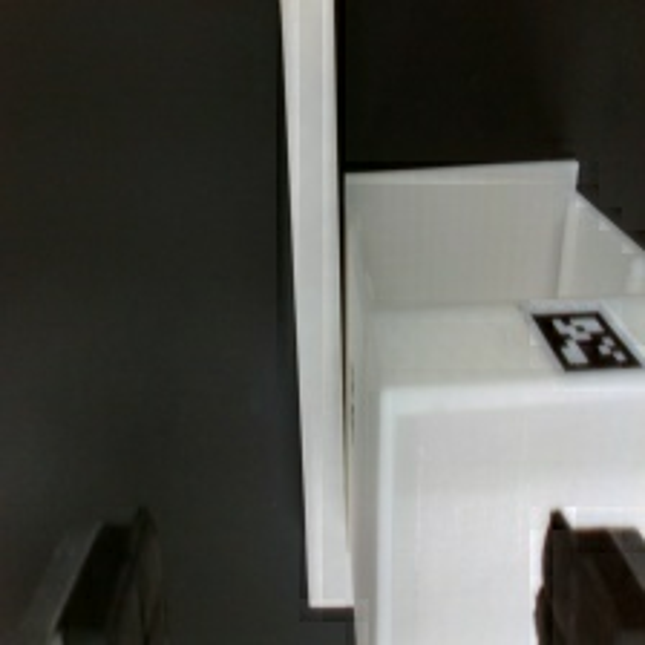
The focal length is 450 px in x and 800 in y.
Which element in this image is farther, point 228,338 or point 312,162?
point 228,338

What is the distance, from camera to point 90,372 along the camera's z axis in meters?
0.236

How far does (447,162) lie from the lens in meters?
0.220

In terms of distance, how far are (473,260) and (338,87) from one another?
84 millimetres

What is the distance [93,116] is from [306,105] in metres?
0.102

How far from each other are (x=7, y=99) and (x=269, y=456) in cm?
15.7

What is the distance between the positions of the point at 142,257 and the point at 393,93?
0.129 meters

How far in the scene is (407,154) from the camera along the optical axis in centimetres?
21.8

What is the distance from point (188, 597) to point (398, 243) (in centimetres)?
17.1

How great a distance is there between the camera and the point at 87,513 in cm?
25.6

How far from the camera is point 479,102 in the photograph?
0.214 metres

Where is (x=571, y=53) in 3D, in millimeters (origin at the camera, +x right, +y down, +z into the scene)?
(113, -69, 211)

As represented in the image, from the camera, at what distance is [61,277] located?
22.4cm

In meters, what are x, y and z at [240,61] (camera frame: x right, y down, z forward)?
(-0.039, -0.065, 0.205)

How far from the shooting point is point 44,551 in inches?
10.25

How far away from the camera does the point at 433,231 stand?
22.6cm

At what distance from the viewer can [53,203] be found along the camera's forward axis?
0.709 ft

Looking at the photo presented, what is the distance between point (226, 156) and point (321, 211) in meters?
0.053

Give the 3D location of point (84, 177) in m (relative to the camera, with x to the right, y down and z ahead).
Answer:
(-0.114, -0.037, 0.214)

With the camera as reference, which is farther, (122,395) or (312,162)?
(122,395)

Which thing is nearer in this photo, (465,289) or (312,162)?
(312,162)
